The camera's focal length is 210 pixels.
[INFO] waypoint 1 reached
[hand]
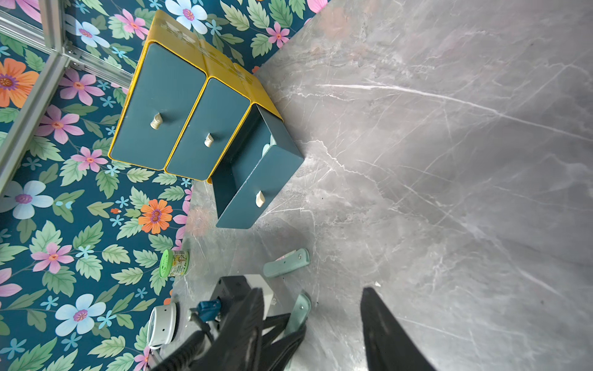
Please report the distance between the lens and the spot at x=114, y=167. The spot at x=114, y=167 sits about 63.4 centimetres away.
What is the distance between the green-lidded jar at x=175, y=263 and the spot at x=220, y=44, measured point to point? Close to 55.6 centimetres.
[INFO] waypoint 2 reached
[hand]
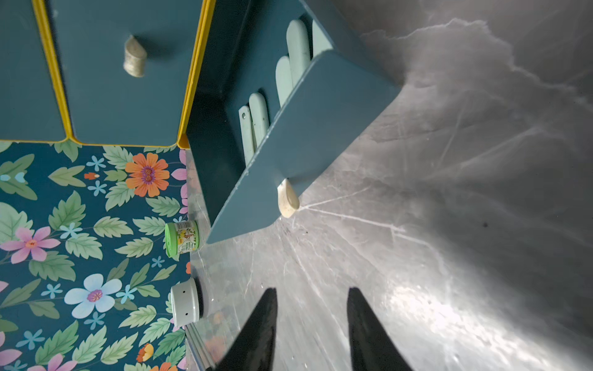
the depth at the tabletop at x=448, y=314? Maybe 10.9 centimetres.
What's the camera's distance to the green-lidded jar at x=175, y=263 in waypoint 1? 56.1 centimetres.
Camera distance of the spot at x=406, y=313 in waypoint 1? I'd say 19.7 centimetres.
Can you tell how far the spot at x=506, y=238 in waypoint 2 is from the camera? It's about 9.2 centimetres away.
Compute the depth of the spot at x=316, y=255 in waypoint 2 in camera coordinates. It's roughly 18.1 centimetres from the lens.
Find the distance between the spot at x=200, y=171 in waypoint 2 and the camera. Its depth is about 21.9 centimetres.
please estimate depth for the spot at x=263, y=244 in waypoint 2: It's about 24.6 centimetres away.
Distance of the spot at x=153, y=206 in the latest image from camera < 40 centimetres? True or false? False
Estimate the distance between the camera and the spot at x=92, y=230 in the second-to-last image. The depth is 58.7 centimetres.
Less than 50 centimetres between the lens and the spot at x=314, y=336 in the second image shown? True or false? True
